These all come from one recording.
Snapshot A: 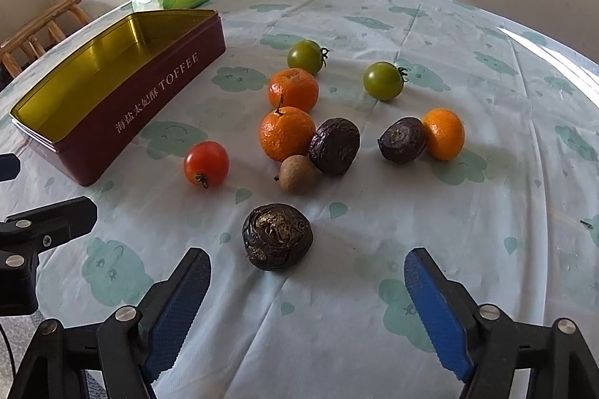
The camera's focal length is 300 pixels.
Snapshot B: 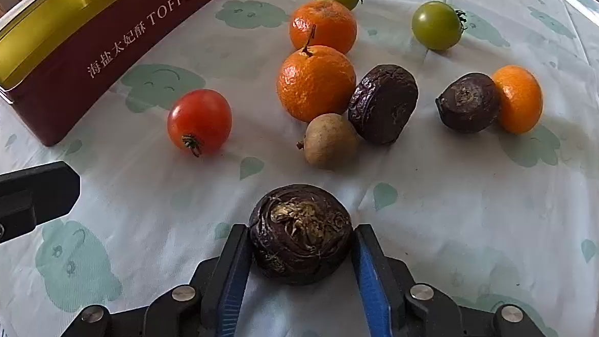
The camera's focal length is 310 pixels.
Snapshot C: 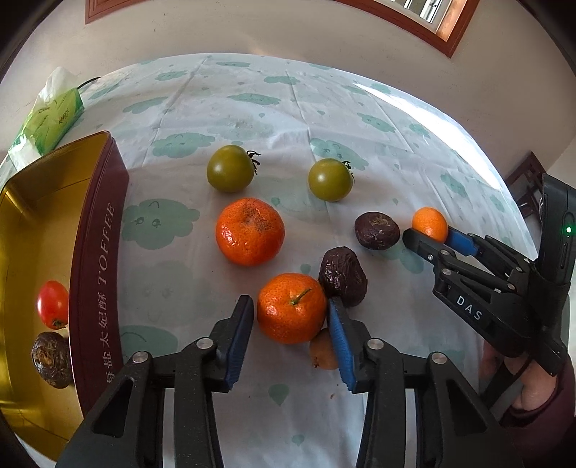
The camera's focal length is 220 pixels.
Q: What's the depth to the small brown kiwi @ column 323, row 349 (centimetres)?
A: 11.0 centimetres
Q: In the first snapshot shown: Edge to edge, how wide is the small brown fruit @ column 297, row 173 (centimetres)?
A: 2.5 centimetres
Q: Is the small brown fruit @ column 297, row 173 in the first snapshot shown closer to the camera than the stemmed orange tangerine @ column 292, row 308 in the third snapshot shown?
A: no
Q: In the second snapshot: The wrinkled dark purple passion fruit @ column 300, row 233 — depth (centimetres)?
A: 10.5 centimetres
